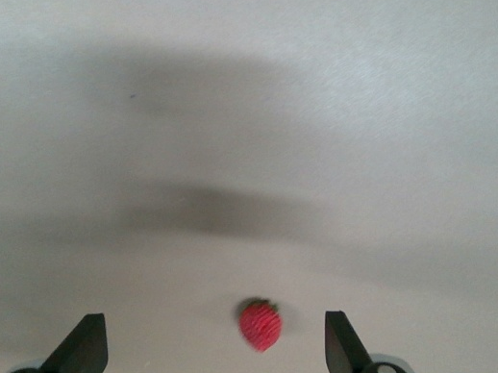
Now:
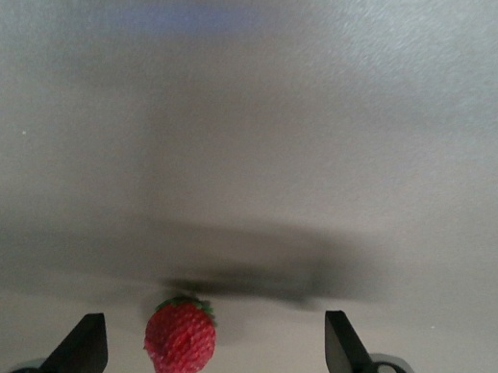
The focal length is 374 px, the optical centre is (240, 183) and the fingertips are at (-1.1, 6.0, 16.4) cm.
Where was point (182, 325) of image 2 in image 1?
[260, 318]
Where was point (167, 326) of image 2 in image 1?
[252, 320]
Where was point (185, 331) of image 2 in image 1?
[262, 322]
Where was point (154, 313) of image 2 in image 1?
[243, 312]
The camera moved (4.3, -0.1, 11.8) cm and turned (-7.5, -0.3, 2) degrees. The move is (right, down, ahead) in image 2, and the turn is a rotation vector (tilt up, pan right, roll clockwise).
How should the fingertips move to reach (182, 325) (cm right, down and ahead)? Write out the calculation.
Match in image 1: (260, 318)
Lens distortion: small
Corrected for the turn = (260, 318) rotated by (7.5, 0.3, -2) degrees = (265, 264)
Parallax in x = 265 - 182 = 83 px
Pixels from centre = 265 - 240 = 25 px
Depth = (focal length * move right - pixels from centre * move ahead) / parallax = (374 * 4.3 - 25 * 11.8) / 83 = (1608.2 - 295) / 83 = 1313.2 / 83 = 15.8 cm
Right of the camera = (x - centre x) * depth / focal length = (182 - 240) * 15.8 / 374 = -2.5 cm
Down from the camera = (y - centre y) * depth / focal length = (325 - 183) * 15.8 / 374 = 6.0 cm
Offset = (right, down, depth) - fingertips = (-2.5, 6.0, 15.8) - (-1.1, 6.0, 16.4) = (-1.4, 0.0, -0.6) cm
Between the fingers? yes
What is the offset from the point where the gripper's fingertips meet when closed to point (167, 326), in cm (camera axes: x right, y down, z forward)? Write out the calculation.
Match in image 1: (252, 320)
Lens distortion: small
Corrected for the turn = (252, 320) rotated by (7.5, 0.3, -2) degrees = (257, 266)
Parallax in x = 257 - 167 = 90 px
Pixels from centre = 257 - 240 = 17 px
Depth = (focal length * move right - pixels from centre * move ahead) / parallax = (374 * 4.3 - 17 * 11.8) / 90 = (1608.2 - 200.6) / 90 = 1407.6 / 90 = 15.6 cm
Right of the camera = (x - centre x) * depth / focal length = (167 - 240) * 15.6 / 374 = -3.0 cm
Down from the camera = (y - centre y) * depth / focal length = (326 - 183) * 15.6 / 374 = 6.0 cm
Offset = (right, down, depth) - fingertips = (-3.0, 6.0, 15.6) - (-1.1, 6.0, 16.4) = (-1.9, 0.0, -0.8) cm
Between the fingers? maybe
